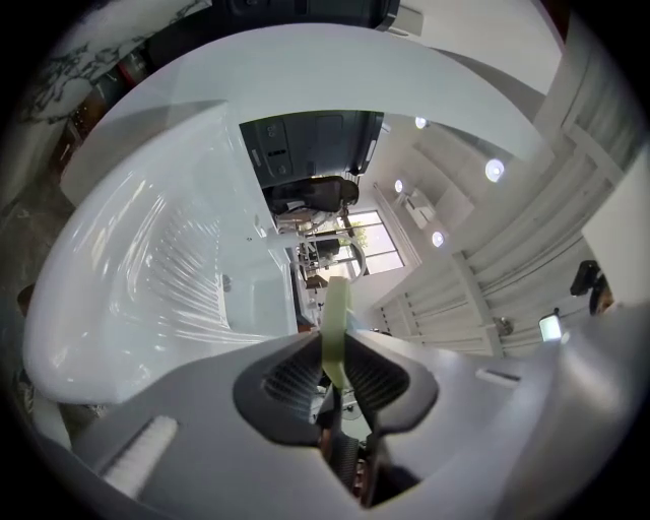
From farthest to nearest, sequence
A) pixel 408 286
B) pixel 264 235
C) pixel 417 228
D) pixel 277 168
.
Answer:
pixel 417 228, pixel 408 286, pixel 277 168, pixel 264 235

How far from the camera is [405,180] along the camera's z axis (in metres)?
5.215

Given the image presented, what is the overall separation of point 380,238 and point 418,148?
143.61 inches

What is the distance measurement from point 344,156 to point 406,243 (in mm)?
5408

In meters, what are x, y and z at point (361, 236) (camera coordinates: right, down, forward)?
(1.455, -1.001, 6.101)

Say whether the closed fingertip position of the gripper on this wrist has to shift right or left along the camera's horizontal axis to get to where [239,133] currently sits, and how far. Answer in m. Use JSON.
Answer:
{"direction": "left", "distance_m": 0.203}

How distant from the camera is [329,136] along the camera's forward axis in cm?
58.5

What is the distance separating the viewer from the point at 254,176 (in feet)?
1.202

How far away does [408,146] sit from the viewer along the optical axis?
4.236 meters

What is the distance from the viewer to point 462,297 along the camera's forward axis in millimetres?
1785

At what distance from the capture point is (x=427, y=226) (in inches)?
195.07

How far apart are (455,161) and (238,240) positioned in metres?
5.437

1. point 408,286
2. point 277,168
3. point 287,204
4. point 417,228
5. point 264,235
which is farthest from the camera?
point 417,228

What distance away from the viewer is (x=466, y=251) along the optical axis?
1.593 metres

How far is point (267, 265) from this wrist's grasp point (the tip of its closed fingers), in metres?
0.536

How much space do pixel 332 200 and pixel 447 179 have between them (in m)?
4.643

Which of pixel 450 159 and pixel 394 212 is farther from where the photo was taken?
pixel 394 212

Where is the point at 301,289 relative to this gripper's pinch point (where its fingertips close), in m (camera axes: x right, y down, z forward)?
(-0.225, 0.211, 1.243)

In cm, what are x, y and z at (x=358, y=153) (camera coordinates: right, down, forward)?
(17.4, -56.9, 70.9)

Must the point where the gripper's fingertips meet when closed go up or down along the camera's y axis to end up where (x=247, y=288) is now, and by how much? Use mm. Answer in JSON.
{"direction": "down", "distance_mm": 62}

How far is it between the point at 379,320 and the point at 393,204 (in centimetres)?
451.8

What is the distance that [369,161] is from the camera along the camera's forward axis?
2.323ft

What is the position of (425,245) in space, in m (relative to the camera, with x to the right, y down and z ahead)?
(3.613, -0.560, 4.977)

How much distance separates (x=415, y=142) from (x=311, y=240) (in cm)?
622.9

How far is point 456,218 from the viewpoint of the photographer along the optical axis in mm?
3704

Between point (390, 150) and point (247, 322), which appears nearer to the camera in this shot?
point (247, 322)

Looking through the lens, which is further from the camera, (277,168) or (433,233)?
(433,233)
